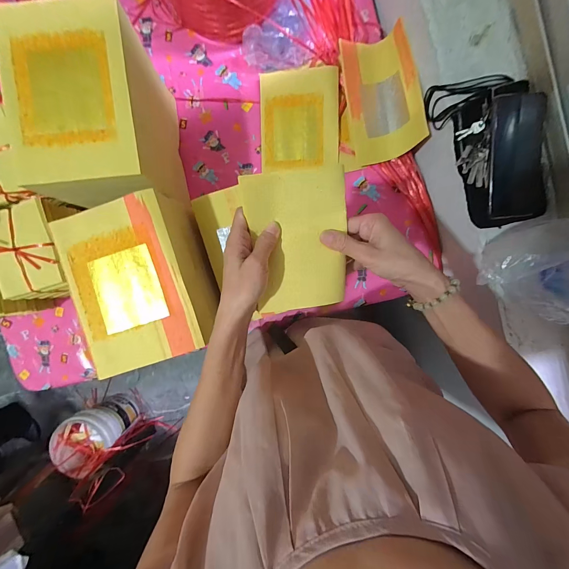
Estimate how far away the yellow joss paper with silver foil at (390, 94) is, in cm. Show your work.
Edges: (399, 18), (399, 157)
Actual span ≈ 27.0 cm
Span in the image = 157 - 18 = 139 px
Focal length ≈ 290 px
Distance = focal length × actual span / span in the image = 290 × 27.0 / 139 = 56.3 cm
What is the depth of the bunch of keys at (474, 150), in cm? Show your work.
Edges: (485, 102), (485, 188)
Actual span ≈ 13.1 cm
Span in the image = 188 - 102 = 86 px
Distance = focal length × actual span / span in the image = 290 × 13.1 / 86 = 44.2 cm
